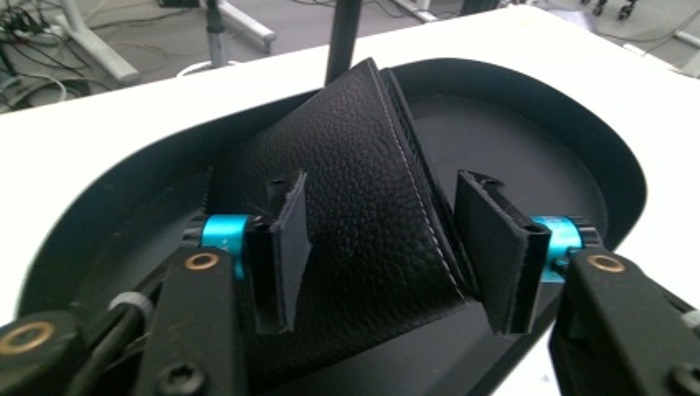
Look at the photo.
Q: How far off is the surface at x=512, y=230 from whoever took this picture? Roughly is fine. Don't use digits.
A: Seven centimetres
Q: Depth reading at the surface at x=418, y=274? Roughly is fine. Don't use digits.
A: Nine centimetres
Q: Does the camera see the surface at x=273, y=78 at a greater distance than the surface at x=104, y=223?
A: Yes
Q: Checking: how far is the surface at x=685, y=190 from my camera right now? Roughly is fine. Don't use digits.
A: Twenty-four centimetres
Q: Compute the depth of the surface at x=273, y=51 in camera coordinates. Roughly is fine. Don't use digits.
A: One hundred fifty-three centimetres
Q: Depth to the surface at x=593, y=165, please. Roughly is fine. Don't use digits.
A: Twenty-two centimetres
